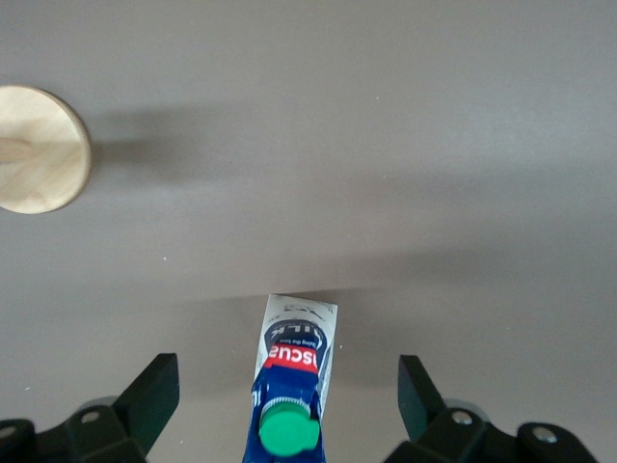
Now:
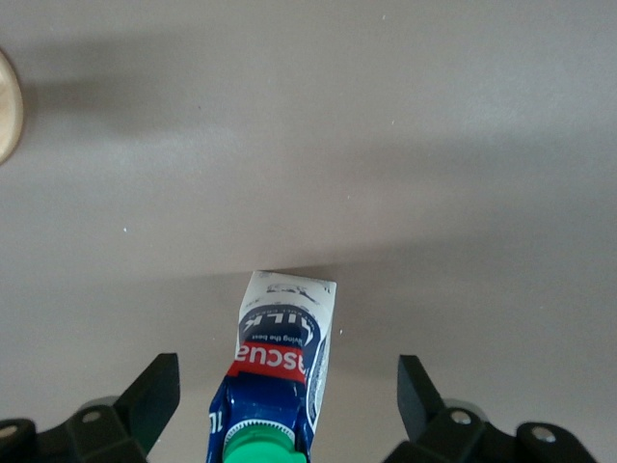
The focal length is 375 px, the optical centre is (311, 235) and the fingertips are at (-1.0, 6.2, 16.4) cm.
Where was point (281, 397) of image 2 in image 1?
[302, 382]
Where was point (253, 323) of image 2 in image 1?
[278, 332]
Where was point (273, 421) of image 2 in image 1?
[296, 398]
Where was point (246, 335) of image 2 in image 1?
[274, 340]
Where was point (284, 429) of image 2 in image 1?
[304, 405]
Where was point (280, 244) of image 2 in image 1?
[292, 272]
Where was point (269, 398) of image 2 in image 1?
[293, 383]
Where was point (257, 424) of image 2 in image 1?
[285, 400]
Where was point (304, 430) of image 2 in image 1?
[317, 407]
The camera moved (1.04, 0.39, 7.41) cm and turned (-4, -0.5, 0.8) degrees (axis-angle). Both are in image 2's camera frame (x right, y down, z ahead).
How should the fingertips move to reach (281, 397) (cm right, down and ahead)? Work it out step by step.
Match in image 1: (302, 382)
Lens distortion: small
Corrected for the turn = (302, 382) rotated by (4, 0.5, -0.8) degrees = (307, 353)
Disparity in y = 353 - 397 = -44 px
Pixels from centre = 353 - 235 = 118 px
Depth = (focal length · move down - pixels from centre · move ahead) / disparity = (375 · 0.39 - 118 · 7.41) / (-44) = (146.25 - 874.38) / (-44) = -728.13 / (-44) = 16.5 cm
Right of the camera = (x - centre x) · depth / focal length = (281 - 311) · 16.5 / 375 = -1.3 cm
Down from the camera = (y - centre y) · depth / focal length = (397 - 235) · 16.5 / 375 = 7.1 cm
From the fingertips = (right, down, depth) - fingertips = (-1.3, 7.1, 16.5) - (-1.0, 6.2, 16.4) = (-0.3, 0.9, 0.1) cm
Between the fingers? yes
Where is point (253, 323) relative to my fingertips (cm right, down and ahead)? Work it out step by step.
Match in image 1: (278, 332)
Lens distortion: small
Corrected for the turn = (278, 332) rotated by (4, 0.5, -0.8) degrees = (283, 305)
Disparity in x = 283 - 253 = 30 px
Pixels from centre = 283 - 311 = -28 px
Depth = (focal length · move right - pixels from centre · move ahead) / disparity = (375 · 1.04 - (-28) · 7.41) / 30 = (390 - (-207.48)) / 30 = 597.48 / 30 = 19.9 cm
Right of the camera = (x - centre x) · depth / focal length = (253 - 311) · 19.9 / 375 = -3.1 cm
Down from the camera = (y - centre y) · depth / focal length = (323 - 235) · 19.9 / 375 = 4.7 cm
From the fingertips = (right, down, depth) - fingertips = (-3.1, 4.7, 19.9) - (-1.0, 6.2, 16.4) = (-2.1, -1.5, 3.5) cm
Between the fingers? no
